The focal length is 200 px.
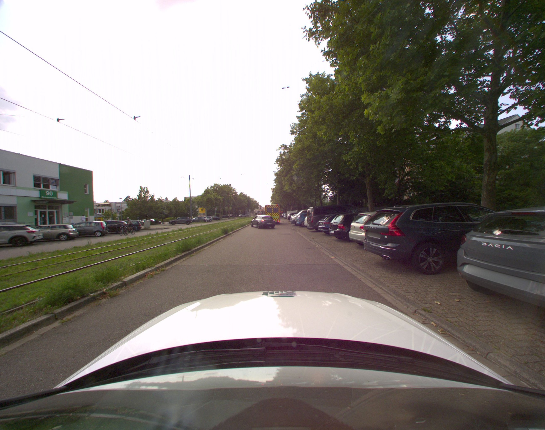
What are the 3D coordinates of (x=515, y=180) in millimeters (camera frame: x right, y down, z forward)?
(16427, -2266, 14029)

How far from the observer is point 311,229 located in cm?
1684

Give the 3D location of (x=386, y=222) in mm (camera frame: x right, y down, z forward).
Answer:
(2676, 210, 4971)

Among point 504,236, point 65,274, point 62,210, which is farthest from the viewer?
point 62,210

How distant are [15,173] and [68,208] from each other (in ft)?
23.0

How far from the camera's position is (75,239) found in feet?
60.6

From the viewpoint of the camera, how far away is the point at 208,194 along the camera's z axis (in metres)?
60.2

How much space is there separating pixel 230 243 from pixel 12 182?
33.1m

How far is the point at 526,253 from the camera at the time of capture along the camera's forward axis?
8.40 feet

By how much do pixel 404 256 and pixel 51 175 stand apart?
40230 millimetres

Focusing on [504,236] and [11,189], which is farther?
[11,189]

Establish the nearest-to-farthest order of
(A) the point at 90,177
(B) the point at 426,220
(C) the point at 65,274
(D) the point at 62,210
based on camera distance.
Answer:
(B) the point at 426,220, (C) the point at 65,274, (D) the point at 62,210, (A) the point at 90,177

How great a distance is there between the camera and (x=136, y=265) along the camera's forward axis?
5.93 m

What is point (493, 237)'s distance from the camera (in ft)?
9.65

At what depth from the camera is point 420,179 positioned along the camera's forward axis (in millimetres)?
23288

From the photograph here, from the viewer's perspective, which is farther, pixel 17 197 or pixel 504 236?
pixel 17 197

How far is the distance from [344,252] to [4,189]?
3542cm

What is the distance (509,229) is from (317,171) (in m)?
15.0

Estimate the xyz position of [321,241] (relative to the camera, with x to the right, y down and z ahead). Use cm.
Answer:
(240, 145, 1075)

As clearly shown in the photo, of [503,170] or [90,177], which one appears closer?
[503,170]

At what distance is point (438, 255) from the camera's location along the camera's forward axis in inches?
188

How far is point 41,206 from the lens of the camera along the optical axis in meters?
29.0

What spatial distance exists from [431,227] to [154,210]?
152 ft
